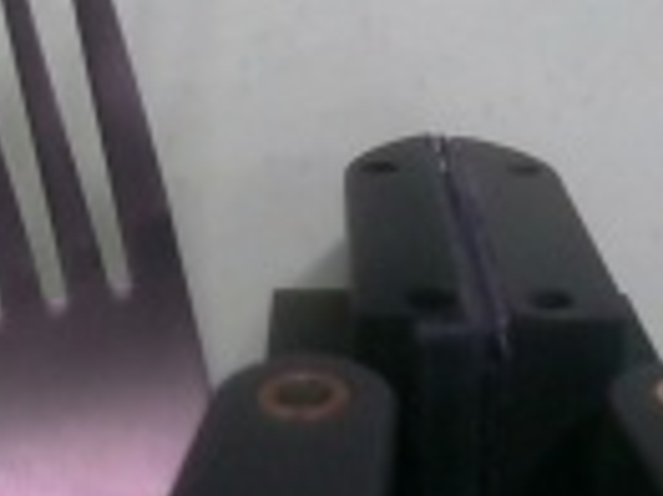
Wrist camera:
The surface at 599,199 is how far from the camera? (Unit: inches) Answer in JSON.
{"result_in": 4.5}
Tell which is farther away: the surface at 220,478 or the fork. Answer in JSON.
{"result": "fork"}
